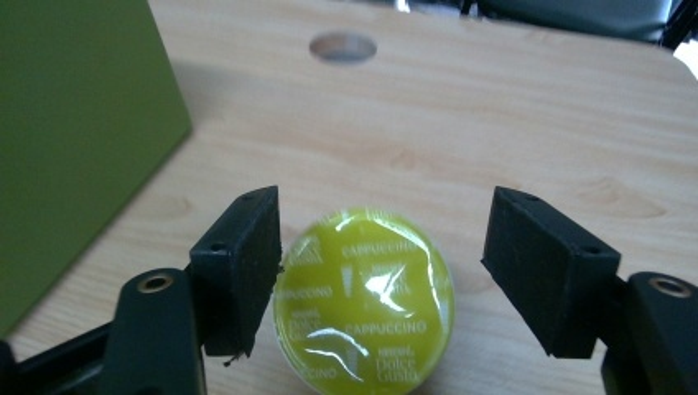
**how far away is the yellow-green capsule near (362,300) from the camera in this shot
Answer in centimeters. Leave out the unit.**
9.0

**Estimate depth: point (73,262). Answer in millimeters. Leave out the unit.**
142

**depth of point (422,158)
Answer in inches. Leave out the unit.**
7.4

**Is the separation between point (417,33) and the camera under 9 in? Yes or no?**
No.

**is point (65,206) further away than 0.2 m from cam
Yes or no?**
No.

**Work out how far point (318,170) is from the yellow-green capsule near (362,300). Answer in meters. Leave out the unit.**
0.101

